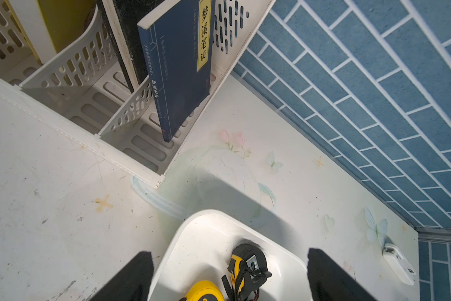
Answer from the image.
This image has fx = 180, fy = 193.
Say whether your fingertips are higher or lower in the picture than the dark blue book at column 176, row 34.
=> Lower
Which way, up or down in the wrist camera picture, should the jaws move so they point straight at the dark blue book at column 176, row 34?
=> Up
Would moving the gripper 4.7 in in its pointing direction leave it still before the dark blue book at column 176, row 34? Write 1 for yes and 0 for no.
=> 1
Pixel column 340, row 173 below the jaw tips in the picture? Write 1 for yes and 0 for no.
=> 0
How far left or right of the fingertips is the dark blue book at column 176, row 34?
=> Left by 2.1 in
